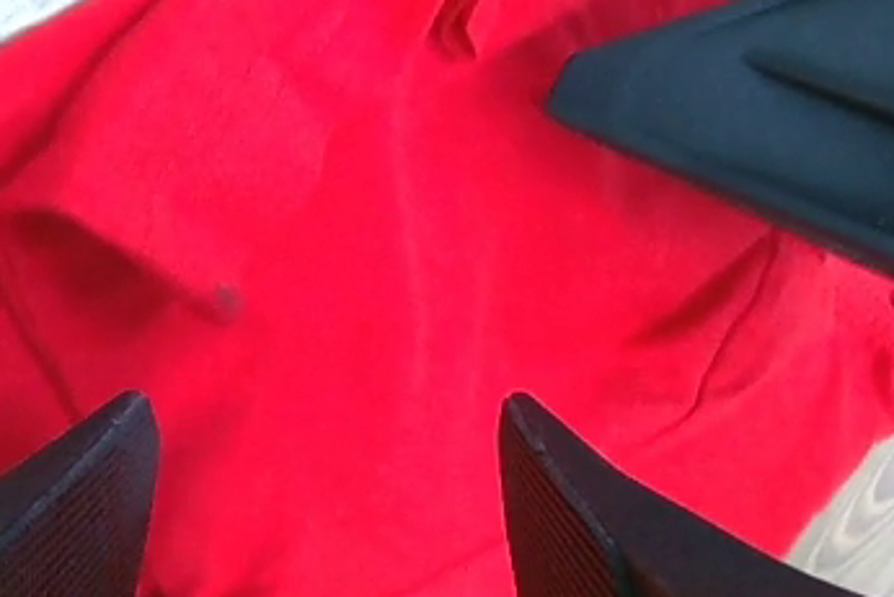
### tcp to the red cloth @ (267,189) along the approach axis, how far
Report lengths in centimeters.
Looks like 4.4 cm.

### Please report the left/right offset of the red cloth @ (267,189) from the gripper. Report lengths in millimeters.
Roughly 10 mm left for the red cloth @ (267,189).

